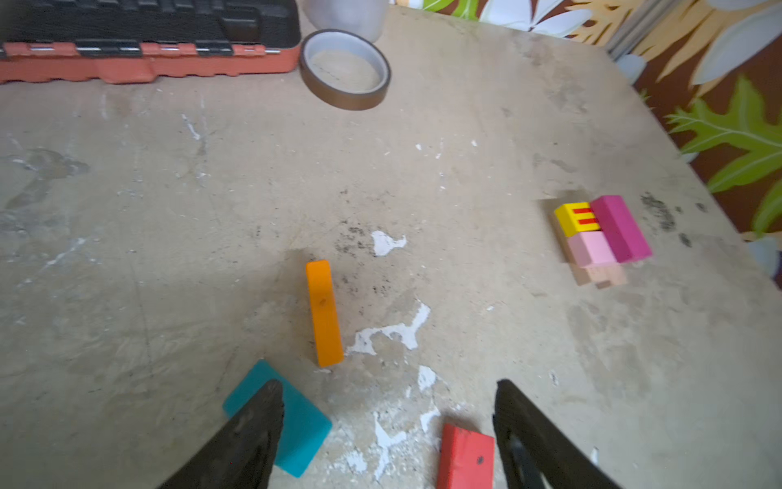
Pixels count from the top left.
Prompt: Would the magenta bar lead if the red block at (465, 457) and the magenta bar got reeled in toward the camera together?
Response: No.

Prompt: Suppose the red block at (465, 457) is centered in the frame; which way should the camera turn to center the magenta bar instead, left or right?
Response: Right.

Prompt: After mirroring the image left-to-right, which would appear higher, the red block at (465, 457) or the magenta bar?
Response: The magenta bar.

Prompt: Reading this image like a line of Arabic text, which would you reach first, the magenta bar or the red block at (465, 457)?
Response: The magenta bar.

